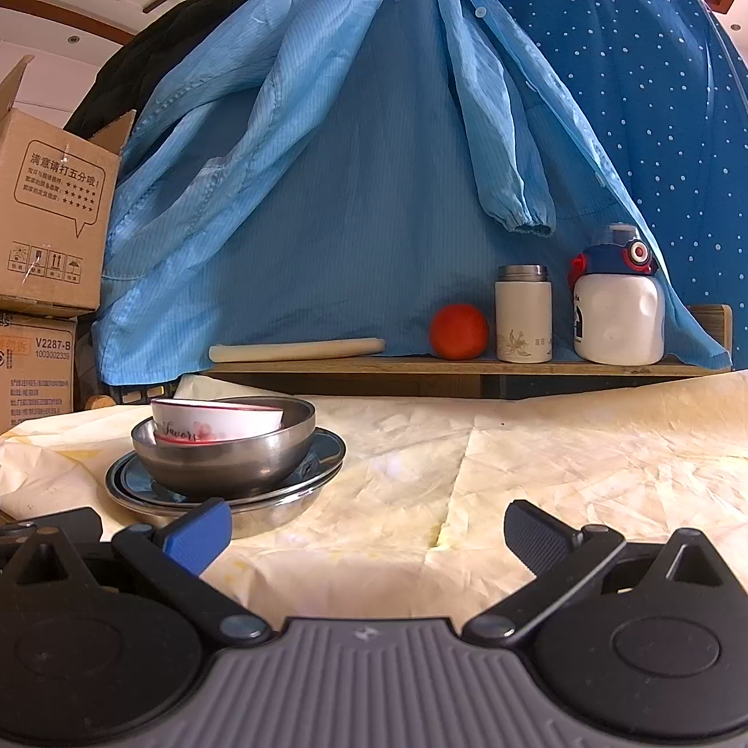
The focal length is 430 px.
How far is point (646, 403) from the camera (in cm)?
39.3
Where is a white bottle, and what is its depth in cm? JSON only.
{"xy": [618, 305], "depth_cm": 38.3}
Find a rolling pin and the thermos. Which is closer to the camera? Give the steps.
Rolling pin: at (299, 348), depth: about 53.7 cm
Thermos: at (523, 313), depth: about 43.2 cm
Comparison: 43.2 < 53.7
Answer: thermos
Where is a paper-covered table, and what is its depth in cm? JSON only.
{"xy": [564, 460], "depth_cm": 31.8}
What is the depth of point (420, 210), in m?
0.499
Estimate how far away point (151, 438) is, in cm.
24.5
